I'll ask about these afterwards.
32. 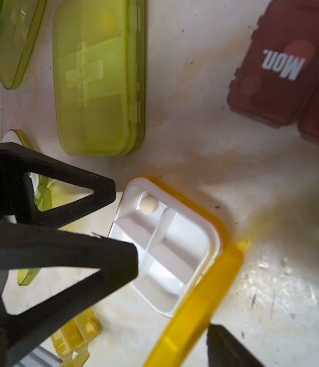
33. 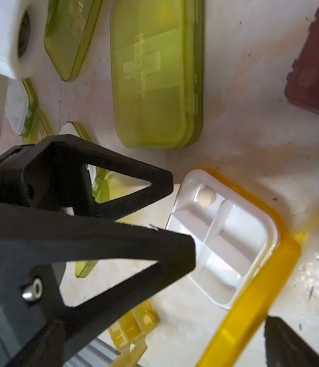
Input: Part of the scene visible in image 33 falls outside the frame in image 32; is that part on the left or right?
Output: Left
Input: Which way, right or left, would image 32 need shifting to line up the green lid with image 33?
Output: Right
